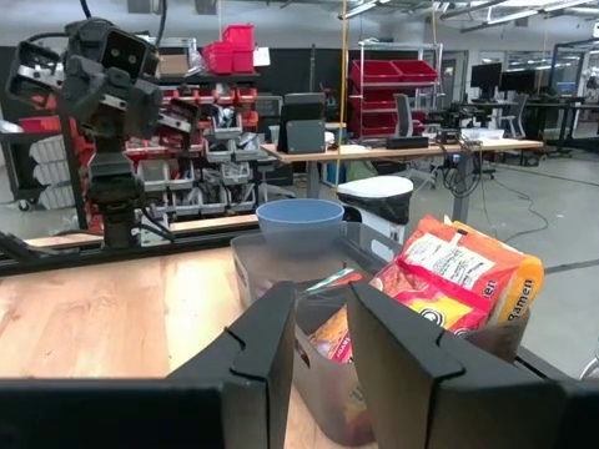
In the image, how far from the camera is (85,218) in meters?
2.402

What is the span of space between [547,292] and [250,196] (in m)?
1.781

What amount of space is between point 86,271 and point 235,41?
1.833 m

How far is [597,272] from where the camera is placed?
257.1cm

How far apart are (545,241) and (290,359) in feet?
11.413

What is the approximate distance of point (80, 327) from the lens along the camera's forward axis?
0.476m

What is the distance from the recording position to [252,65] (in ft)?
7.141

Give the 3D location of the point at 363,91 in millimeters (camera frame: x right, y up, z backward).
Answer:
(732, 1525, -4677)

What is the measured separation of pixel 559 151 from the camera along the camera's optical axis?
5610 millimetres

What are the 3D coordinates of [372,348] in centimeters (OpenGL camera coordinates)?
(1.5, -2.6, -8.5)

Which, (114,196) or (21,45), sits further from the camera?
(114,196)

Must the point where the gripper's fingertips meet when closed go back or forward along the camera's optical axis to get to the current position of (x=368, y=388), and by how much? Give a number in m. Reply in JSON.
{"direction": "back", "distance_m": 0.021}

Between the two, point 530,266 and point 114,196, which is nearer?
point 530,266

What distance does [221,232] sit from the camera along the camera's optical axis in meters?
0.764

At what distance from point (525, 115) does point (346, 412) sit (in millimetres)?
6053

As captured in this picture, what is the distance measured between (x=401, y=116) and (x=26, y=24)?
4303mm

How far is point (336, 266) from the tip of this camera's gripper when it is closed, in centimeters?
50.8

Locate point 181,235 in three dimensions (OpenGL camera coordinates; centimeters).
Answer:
(-21.9, -2.0, -73.9)

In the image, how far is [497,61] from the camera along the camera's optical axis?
5145 mm

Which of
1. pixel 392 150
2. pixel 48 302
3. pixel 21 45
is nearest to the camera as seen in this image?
pixel 21 45

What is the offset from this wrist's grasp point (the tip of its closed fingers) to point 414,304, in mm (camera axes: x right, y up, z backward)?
(90, -48, -231)

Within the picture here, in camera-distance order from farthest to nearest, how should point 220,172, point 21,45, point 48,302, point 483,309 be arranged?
point 220,172, point 48,302, point 21,45, point 483,309

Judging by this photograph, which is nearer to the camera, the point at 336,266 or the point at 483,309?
the point at 483,309

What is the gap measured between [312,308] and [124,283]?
32.2 cm

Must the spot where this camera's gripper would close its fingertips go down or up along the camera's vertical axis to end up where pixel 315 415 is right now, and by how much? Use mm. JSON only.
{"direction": "down", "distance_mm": 139}

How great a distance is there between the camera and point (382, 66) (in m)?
4.664

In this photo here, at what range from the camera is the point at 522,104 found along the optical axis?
485.2cm
